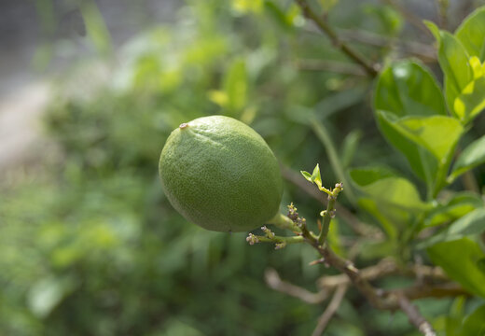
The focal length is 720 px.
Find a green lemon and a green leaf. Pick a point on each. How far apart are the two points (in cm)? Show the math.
Green lemon: pixel (220, 175), depth ≈ 32.9 cm
Green leaf: pixel (451, 64), depth ≈ 37.7 cm
Gap across the image ≈ 13.2 cm
Depth gap = 37.7 − 32.9 = 4.8 cm
Distance = √(gap across the image² + depth gap²) = √(13.2² + 4.8²) = 14.0 cm
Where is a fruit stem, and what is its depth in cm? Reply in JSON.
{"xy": [328, 214], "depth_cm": 32.7}
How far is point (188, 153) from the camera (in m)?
0.330
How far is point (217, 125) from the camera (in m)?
0.337
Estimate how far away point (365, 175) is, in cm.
38.9
